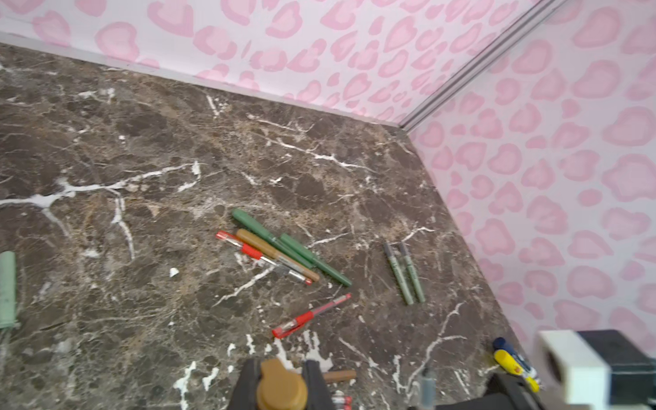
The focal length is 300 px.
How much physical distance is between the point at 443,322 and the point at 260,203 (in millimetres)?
412

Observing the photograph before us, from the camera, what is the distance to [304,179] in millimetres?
532

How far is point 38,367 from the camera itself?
0.206 m

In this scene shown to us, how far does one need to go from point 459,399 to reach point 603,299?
0.422m

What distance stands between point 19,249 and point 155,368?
16.1 cm

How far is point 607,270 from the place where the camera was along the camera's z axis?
0.720 m

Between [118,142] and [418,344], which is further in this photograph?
[418,344]

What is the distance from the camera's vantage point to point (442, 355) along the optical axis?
1.830 ft

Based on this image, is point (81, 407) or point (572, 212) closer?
point (81, 407)

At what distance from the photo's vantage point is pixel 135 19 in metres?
0.376

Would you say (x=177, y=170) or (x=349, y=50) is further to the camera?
(x=349, y=50)

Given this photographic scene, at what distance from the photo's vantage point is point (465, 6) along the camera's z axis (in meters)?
0.658

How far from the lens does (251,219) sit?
0.401 meters

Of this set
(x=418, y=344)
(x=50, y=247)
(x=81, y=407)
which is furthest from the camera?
(x=418, y=344)

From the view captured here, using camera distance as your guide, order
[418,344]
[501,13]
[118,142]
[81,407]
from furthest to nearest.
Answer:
[501,13] → [418,344] → [118,142] → [81,407]

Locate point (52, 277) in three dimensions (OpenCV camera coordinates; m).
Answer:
(-0.251, 0.062, 0.235)

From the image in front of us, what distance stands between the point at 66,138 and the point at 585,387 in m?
0.484

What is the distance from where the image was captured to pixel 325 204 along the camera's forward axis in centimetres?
53.8

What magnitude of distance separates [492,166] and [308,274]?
632 mm

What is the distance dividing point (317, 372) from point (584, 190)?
2.780ft

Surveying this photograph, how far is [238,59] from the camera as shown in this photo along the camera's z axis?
0.509 metres

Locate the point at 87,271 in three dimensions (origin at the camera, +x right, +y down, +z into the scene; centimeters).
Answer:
(-23.3, 6.0, 25.6)

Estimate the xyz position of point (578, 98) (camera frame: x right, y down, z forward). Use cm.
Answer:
(52.2, -21.3, 73.1)
